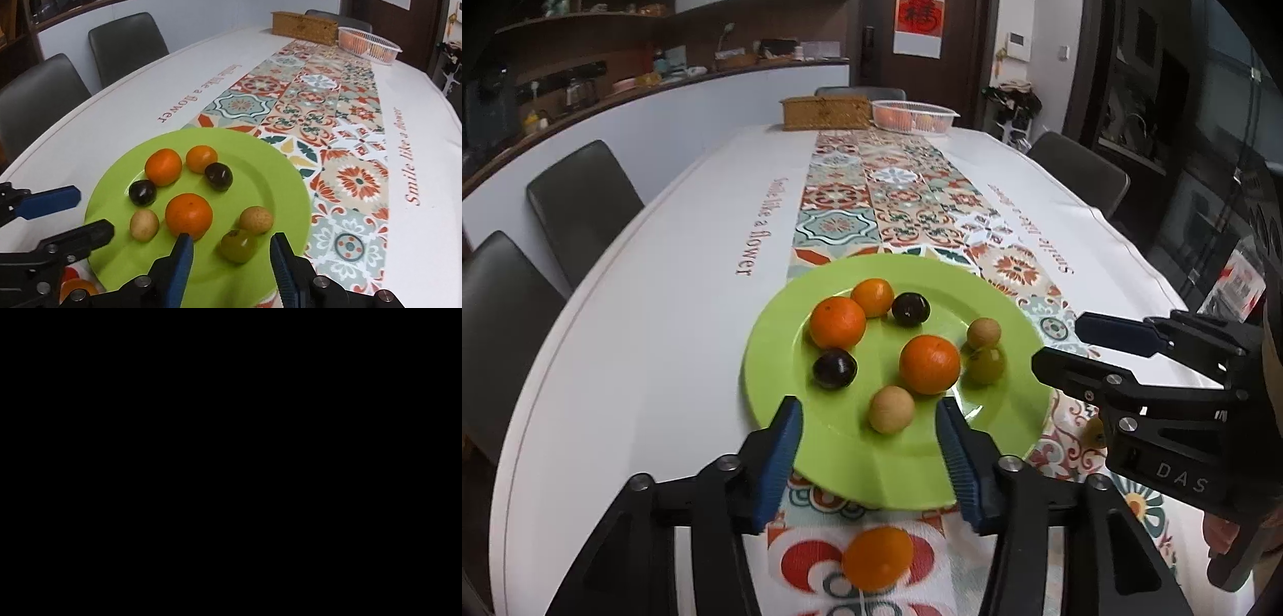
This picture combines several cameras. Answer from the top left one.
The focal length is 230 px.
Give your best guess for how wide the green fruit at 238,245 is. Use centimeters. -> 2.8cm, roughly.
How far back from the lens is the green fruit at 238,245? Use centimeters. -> I'd say 16.6cm.
